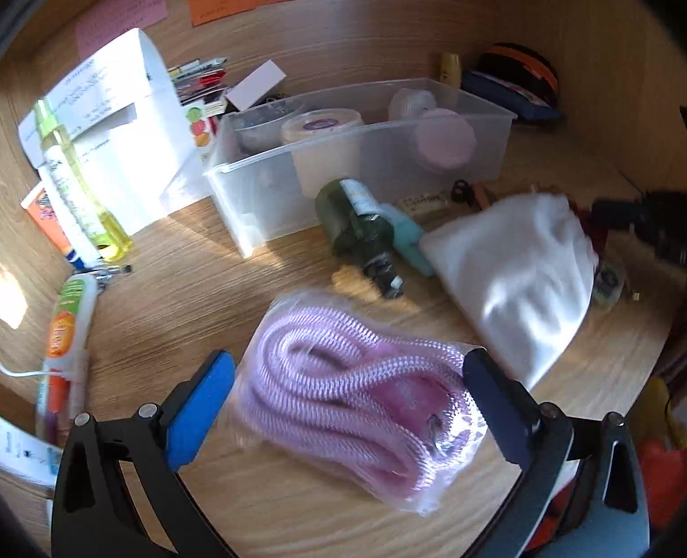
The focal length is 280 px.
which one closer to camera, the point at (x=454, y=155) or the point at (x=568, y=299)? The point at (x=568, y=299)
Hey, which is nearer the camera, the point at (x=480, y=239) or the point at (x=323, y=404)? The point at (x=323, y=404)
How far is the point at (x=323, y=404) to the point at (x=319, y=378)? 11 mm
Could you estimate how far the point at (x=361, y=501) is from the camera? 96 mm
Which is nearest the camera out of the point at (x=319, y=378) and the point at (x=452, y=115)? The point at (x=319, y=378)
